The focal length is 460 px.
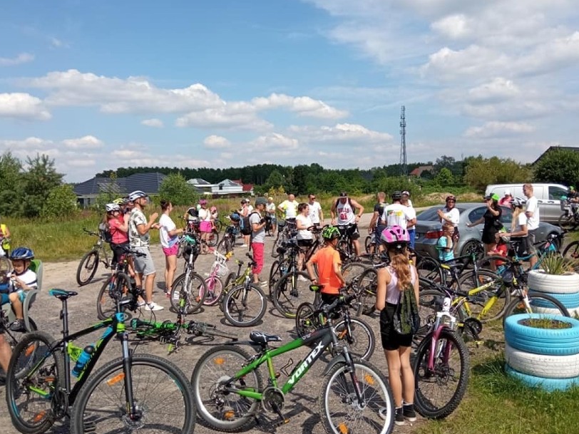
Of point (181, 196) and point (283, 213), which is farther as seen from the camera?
point (181, 196)

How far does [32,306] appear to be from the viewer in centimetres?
901

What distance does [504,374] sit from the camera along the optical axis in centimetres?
488

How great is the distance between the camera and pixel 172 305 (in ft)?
26.6

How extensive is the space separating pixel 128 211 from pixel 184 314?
3.62 m

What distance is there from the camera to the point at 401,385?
414 cm

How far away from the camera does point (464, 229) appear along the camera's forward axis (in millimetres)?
11372

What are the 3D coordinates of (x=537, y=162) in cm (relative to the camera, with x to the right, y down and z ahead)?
(2563, -566, 4679)

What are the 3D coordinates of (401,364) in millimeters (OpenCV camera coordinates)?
(1006, 1322, 4076)

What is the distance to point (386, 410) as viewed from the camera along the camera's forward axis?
3721 mm

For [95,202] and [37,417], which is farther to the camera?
[95,202]

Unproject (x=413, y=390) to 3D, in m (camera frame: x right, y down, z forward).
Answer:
(1.15, 1.61, 4.22)

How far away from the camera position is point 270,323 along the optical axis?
744 centimetres

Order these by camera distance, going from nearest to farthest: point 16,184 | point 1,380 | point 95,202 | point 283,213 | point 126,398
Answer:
1. point 126,398
2. point 1,380
3. point 283,213
4. point 95,202
5. point 16,184

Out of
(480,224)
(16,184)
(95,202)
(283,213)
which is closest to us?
(480,224)

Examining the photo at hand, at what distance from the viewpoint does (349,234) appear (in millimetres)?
11336

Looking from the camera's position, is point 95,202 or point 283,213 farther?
point 95,202

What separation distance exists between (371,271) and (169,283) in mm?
3855

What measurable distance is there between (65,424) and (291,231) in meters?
8.99

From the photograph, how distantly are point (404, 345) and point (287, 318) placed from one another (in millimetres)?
3858

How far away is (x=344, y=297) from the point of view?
472 centimetres

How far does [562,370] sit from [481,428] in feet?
3.72

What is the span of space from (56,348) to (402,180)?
45.9 metres
